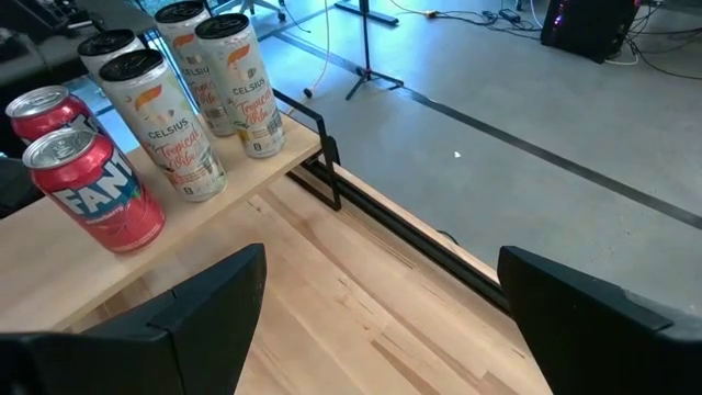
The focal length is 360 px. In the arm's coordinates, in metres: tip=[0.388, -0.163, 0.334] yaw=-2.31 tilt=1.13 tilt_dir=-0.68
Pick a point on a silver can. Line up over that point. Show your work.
Silver can: at (113, 43)
Going straight down, the gripper lands: below the image
Error right in the image ≈ -0.256 m
Error up in the image ≈ 0.284 m
Image right, in the arm's axes = (cos(yaw), sin(yaw)) = (cos(-2.31), sin(-2.31)) = (-0.674, -0.739)
Image up, in the arm's axes = (-sin(yaw), cos(yaw)) = (0.739, -0.674)
Move = error right × image right + error up × image up = -0.256 × (-0.674, -0.739) + 0.284 × (0.739, -0.674) = (0.382, -0.002) m
Target = tip + move = (0.388, -0.163) + (0.382, -0.002) = (0.770, -0.165) m
Distance to move = √(0.382² + (-0.002)²) = 0.382 m
Lined up to begin with (within 0.02 m)? 0.382 ≥ 0.02, so no
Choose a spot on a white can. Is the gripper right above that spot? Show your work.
White can: at (145, 92)
Going straight down, the gripper lands: below the image
Error right in the image ≈ -0.200 m
Error up in the image ≈ 0.210 m
Image right, in the arm's axes = (cos(yaw), sin(yaw)) = (cos(-2.31), sin(-2.31)) = (-0.674, -0.739)
Image up, in the arm's axes = (-sin(yaw), cos(yaw)) = (0.739, -0.674)
Move = error right × image right + error up × image up = -0.200 × (-0.674, -0.739) + 0.210 × (0.739, -0.674) = (0.290, 0.006) m
Target = tip + move = (0.388, -0.163) + (0.290, 0.006) = (0.678, -0.157) m
Distance to move = √(0.290² + 0.006²) = 0.290 m
Lined up (within 0.02 m)? 0.290 ≥ 0.02, so no
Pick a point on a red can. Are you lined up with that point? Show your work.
Red can: at (47, 110)
Going straight down, the gripper lands: below the image
Error right in the image ≈ -0.320 m
Error up in the image ≈ 0.232 m
Image right, in the arm's axes = (cos(yaw), sin(yaw)) = (cos(-2.31), sin(-2.31)) = (-0.674, -0.739)
Image up, in the arm's axes = (-sin(yaw), cos(yaw)) = (0.739, -0.674)
Move = error right × image right + error up × image up = -0.320 × (-0.674, -0.739) + 0.232 × (0.739, -0.674) = (0.387, 0.080) m
Target = tip + move = (0.388, -0.163) + (0.387, 0.080) = (0.775, -0.083) m
Distance to move = √(0.387² + 0.080²) = 0.395 m
Lined up (within 0.02 m)? 0.395 ≥ 0.02, so no
